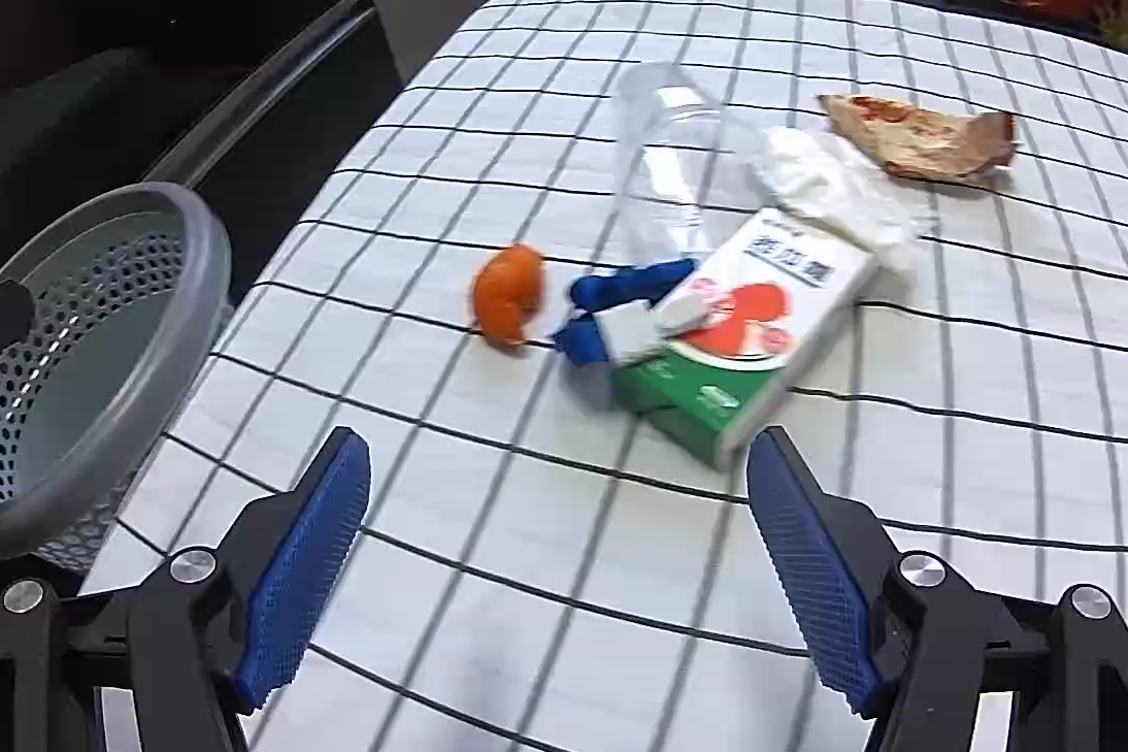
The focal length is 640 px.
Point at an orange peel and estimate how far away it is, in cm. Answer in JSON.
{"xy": [509, 294], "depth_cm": 25.3}
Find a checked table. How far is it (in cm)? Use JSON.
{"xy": [1070, 464], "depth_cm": 17.5}
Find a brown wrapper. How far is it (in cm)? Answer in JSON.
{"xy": [926, 132], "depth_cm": 29.2}
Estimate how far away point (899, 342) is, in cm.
22.7
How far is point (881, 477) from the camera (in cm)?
19.1
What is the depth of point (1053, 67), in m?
0.351
